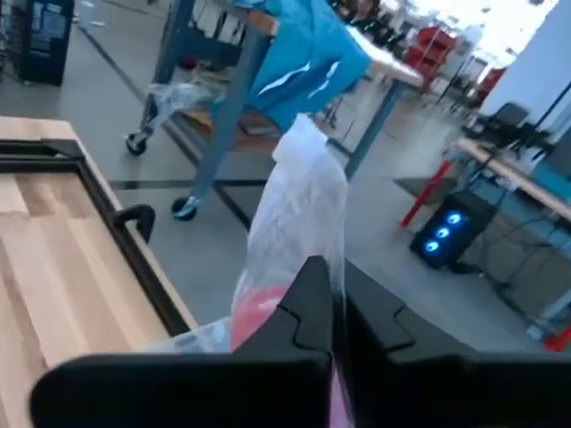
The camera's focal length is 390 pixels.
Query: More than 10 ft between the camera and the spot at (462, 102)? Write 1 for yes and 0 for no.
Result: 1
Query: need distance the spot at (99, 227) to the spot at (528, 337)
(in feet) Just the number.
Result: 8.6
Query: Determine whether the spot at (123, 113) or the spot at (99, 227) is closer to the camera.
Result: spot at (99, 227)
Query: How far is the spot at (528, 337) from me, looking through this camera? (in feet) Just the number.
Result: 7.8
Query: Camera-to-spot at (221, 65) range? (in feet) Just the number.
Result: 6.8
